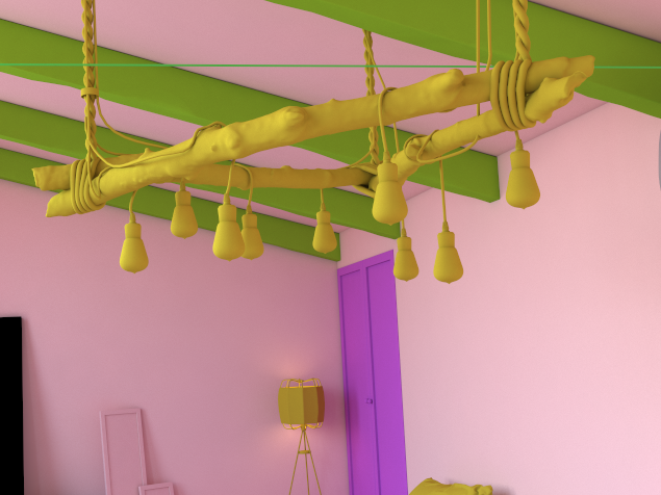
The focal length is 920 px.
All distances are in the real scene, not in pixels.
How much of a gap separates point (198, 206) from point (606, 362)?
16.7 ft

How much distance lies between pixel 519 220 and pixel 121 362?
4588 millimetres

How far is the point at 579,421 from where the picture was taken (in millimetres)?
5176

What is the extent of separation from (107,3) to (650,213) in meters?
2.93

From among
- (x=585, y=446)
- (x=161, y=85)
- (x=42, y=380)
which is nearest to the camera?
(x=585, y=446)

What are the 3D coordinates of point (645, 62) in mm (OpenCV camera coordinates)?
(1348, -790, 4078)

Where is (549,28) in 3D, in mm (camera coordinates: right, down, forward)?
(913, -918, 3966)

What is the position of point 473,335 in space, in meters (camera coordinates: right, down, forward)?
(0.98, 0.61, 6.46)

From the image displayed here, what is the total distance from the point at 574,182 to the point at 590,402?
3.96 ft

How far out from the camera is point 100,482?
864 cm

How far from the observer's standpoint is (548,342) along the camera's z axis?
5487 mm

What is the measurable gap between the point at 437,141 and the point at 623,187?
6.51 feet

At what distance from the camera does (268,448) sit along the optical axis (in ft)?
29.9

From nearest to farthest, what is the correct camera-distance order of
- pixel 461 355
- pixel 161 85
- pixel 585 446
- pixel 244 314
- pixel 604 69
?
1. pixel 604 69
2. pixel 585 446
3. pixel 161 85
4. pixel 461 355
5. pixel 244 314

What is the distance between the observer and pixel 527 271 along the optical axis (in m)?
5.71

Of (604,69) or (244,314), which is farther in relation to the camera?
(244,314)

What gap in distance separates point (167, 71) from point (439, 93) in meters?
3.22

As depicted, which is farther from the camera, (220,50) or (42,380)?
(42,380)

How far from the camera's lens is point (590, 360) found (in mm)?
5056

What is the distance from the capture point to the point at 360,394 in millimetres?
8944

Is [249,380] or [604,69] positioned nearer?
[604,69]

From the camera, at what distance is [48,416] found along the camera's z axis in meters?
8.57

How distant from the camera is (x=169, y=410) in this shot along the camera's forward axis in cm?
889
